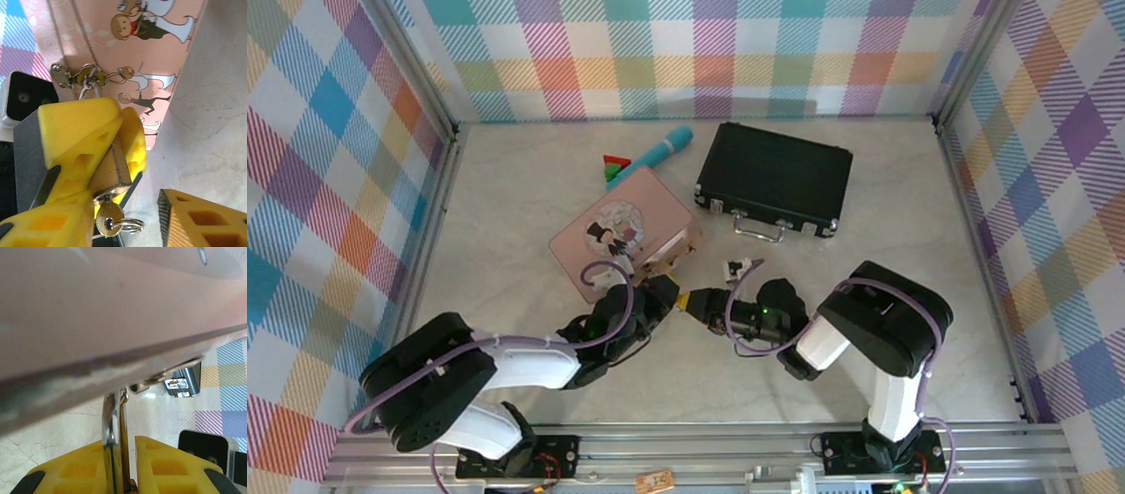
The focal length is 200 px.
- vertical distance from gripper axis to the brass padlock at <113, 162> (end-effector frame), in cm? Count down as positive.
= -1.7
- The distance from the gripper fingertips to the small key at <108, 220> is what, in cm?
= 1.2
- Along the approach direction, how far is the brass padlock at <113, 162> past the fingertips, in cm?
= 0.6
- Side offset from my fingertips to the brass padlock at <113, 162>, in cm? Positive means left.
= +0.6
